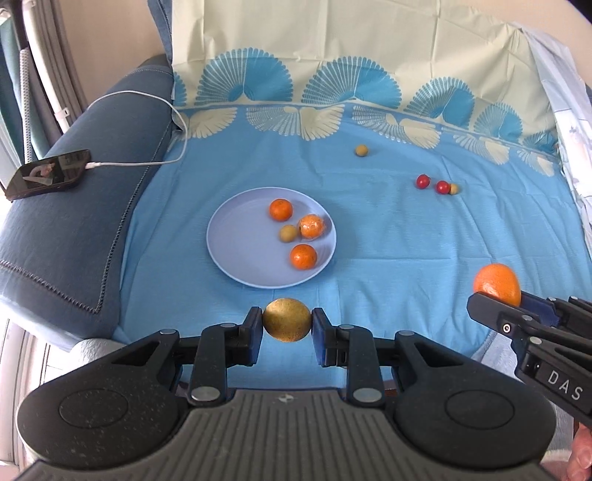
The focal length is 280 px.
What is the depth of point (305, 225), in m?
0.422
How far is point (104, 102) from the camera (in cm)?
43.5
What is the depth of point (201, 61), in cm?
56.0
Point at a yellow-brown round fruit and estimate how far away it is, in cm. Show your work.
Position in the image: (286, 318)
Opposite edges: (287, 298), (287, 342)
Span in pixels = 342 - 298 = 44 px
Actual span ≈ 2.2 cm
Distance = focal length × actual span / span in pixels = 280 × 2.2 / 44 = 14.0 cm
